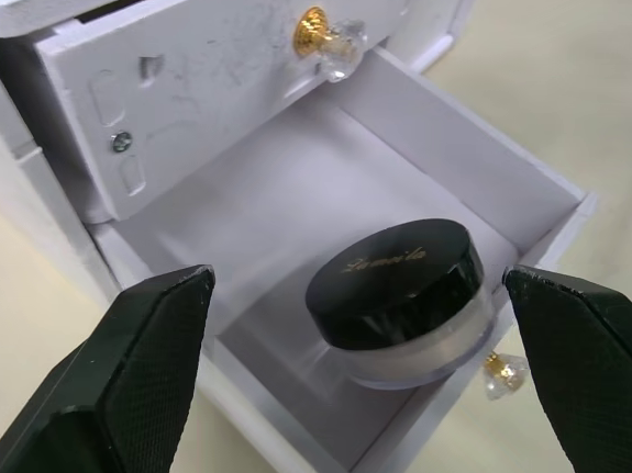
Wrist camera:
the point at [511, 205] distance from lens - 18.2 centimeters
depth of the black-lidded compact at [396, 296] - 11.5 centimeters
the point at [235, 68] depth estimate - 12.1 centimeters
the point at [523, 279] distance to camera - 9.4 centimeters
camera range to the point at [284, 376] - 15.0 centimeters
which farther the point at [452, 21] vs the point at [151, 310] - the point at [452, 21]
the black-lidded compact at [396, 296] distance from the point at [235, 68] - 7.7 centimeters
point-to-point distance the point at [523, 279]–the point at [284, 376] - 8.9 centimeters
